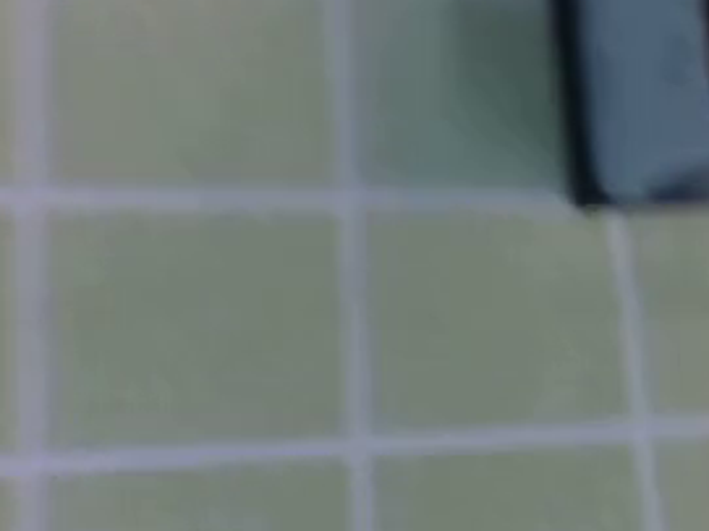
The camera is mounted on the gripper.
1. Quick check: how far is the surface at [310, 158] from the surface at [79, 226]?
~39 millimeters
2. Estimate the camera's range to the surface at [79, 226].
~239 millimeters
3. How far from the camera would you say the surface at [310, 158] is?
~254 millimeters
